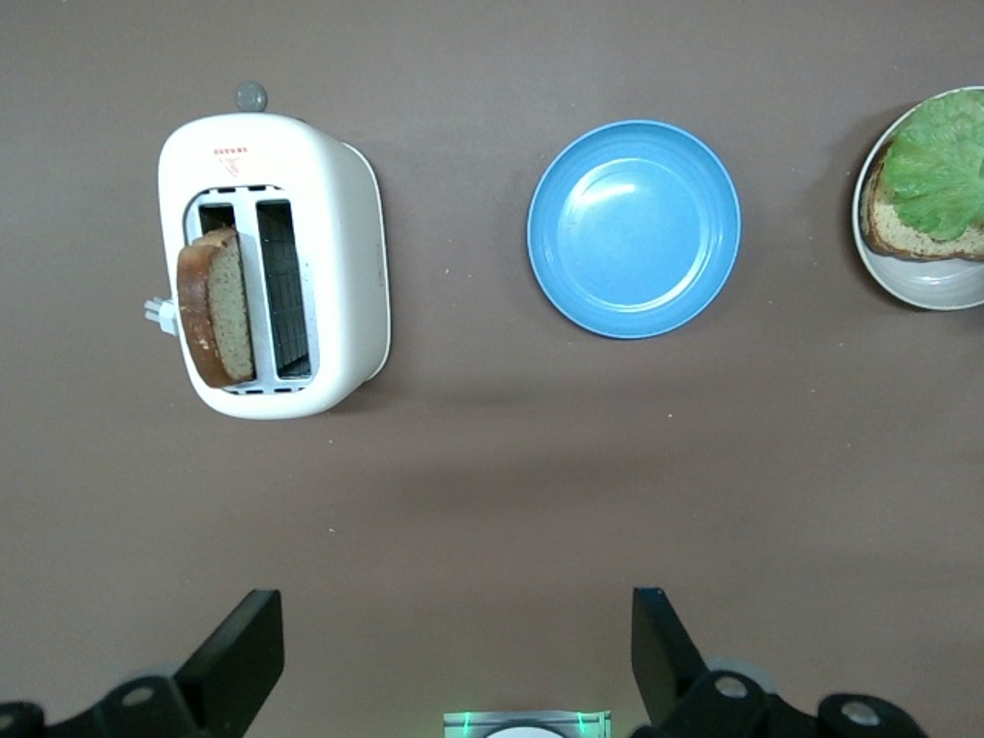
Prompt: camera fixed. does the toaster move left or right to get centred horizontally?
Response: right

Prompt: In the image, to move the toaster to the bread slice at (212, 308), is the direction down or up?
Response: down

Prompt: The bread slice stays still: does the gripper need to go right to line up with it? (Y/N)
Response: N

